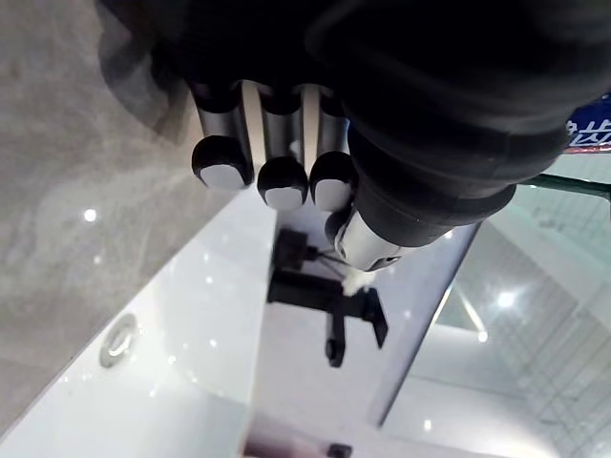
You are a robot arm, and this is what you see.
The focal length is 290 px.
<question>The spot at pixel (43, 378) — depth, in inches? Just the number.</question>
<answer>3.7</answer>
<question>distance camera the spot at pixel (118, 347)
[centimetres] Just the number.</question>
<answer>29.2</answer>
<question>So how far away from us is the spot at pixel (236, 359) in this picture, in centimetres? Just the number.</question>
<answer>41.9</answer>
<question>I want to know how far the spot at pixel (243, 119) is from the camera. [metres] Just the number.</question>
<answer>0.099</answer>
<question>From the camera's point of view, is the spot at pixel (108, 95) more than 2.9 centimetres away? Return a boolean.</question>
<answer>True</answer>
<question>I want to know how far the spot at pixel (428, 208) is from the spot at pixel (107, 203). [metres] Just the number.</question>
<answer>0.086</answer>
